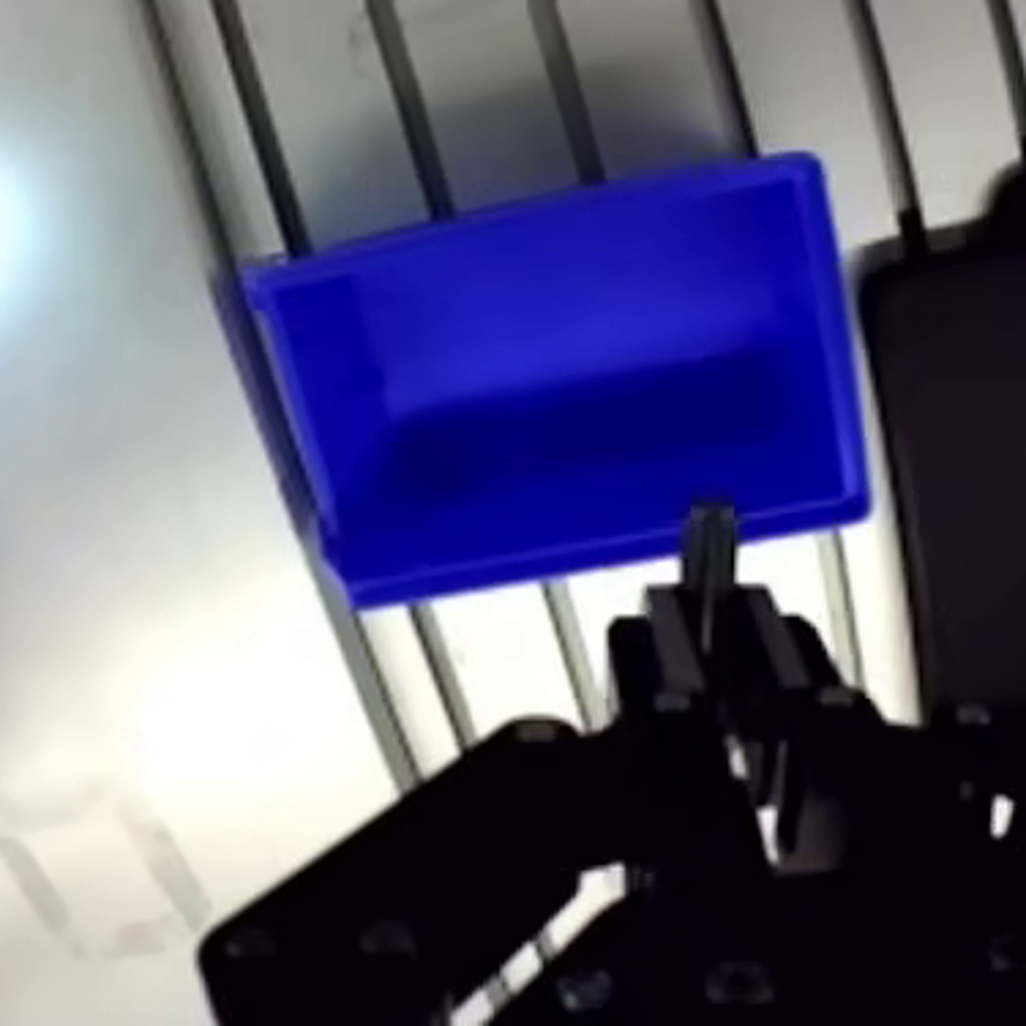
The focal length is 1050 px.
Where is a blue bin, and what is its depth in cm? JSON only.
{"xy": [563, 358], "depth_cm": 34.3}
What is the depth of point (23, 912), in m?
0.445
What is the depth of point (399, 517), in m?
0.340
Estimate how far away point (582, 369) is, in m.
0.344
